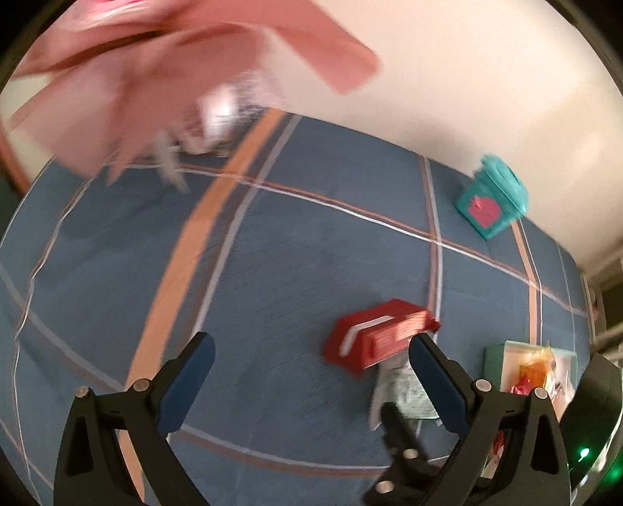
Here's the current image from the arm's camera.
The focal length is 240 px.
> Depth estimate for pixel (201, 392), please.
142 millimeters.
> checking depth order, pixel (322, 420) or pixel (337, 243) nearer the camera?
Pixel (322, 420).
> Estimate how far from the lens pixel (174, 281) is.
171 millimeters.
